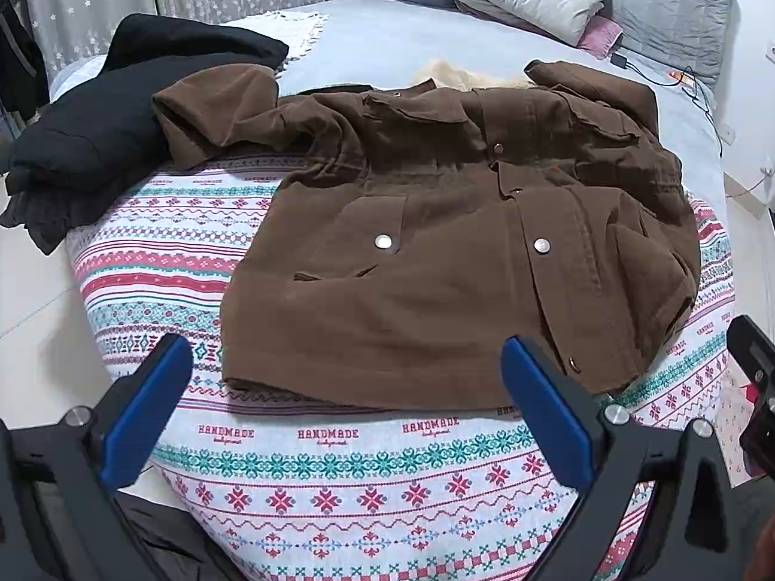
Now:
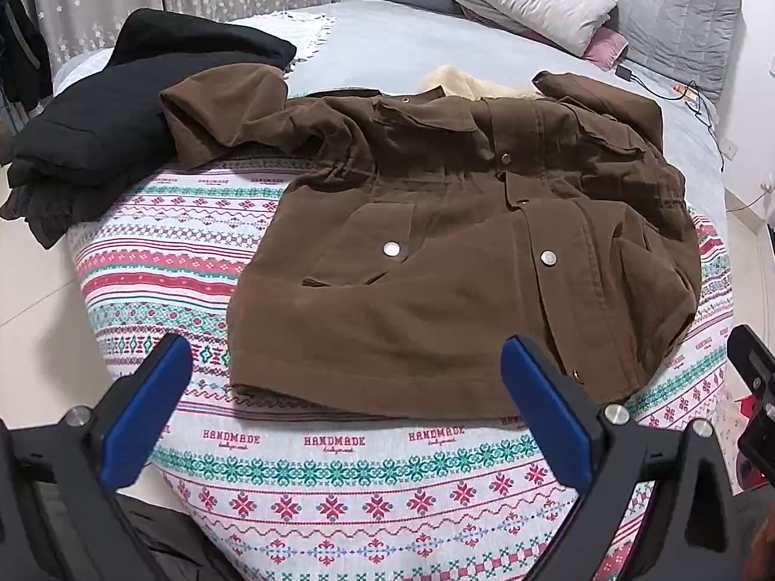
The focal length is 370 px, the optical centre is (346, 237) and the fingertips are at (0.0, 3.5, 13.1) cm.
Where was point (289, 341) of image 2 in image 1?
[281, 336]
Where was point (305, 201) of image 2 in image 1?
[297, 198]
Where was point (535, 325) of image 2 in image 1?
[529, 314]
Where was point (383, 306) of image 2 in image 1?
[374, 299]
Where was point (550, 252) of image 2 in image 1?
[543, 239]
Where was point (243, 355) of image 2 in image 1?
[235, 350]
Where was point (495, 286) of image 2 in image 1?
[488, 277]
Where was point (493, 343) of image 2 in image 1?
[486, 335]
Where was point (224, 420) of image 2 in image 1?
[218, 415]
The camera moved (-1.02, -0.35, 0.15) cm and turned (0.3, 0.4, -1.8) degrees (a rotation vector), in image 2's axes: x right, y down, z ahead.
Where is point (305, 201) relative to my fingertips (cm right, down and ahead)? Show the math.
Match in image 1: (297, 198)
Lens distortion: small
Without the rotation = (297, 198) rotated by (-0.3, -0.4, 1.8) degrees = (296, 198)
Shift in x = 296 - 305 = -9 px, too small to triangulate
Depth by eye: about 36.7 cm
Right of the camera = (x - centre x) * depth / focal length = (305 - 346) * 36.7 / 370 = -4.1 cm
Down from the camera = (y - centre y) * depth / focal length = (201 - 237) * 36.7 / 370 = -3.6 cm
Offset = (right, down, depth) - fingertips = (-4.1, -3.6, 36.7) - (0.0, 3.5, 13.1) = (-4.1, -7.1, 23.6) cm
Between the fingers? no
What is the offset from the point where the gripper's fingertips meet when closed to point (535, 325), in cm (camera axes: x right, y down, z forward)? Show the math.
Match in image 1: (529, 314)
Lens distortion: too large to triangulate
Depth by eye: about 25.6 cm
Right of the camera: about 14.8 cm
Down from the camera: about 6.9 cm
Offset = (right, down, depth) - fingertips = (14.8, 6.9, 25.6) - (0.0, 3.5, 13.1) = (14.8, 3.4, 12.5) cm
Between the fingers? no
